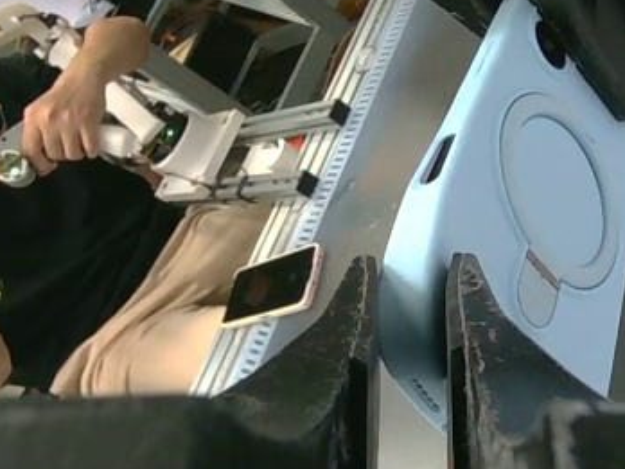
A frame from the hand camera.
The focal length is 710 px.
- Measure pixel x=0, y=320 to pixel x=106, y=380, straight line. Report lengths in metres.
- 0.168 metres
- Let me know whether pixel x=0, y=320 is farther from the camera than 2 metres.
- No
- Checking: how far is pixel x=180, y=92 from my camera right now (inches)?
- 86.0 inches
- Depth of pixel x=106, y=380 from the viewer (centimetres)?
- 109.7 centimetres
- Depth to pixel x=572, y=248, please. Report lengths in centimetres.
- 19.0 centimetres
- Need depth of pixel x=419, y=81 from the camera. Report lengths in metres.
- 0.830 metres
